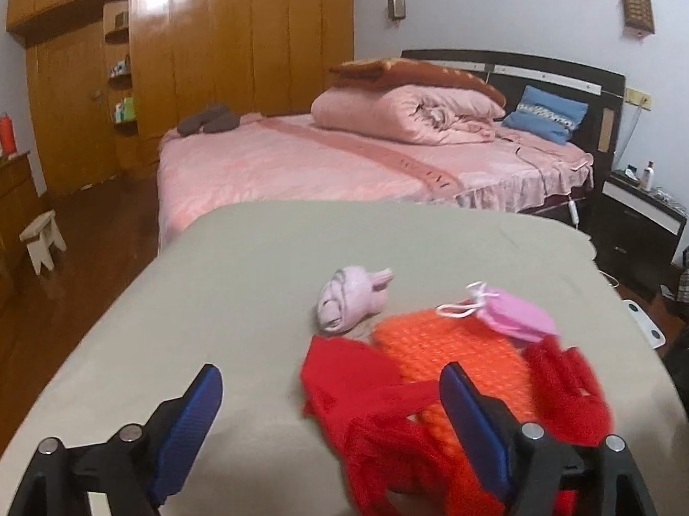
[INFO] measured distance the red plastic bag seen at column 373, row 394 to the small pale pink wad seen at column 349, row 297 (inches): 3
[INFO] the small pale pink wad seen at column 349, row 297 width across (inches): 2
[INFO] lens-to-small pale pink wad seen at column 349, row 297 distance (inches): 9
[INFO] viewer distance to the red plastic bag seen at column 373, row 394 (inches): 7
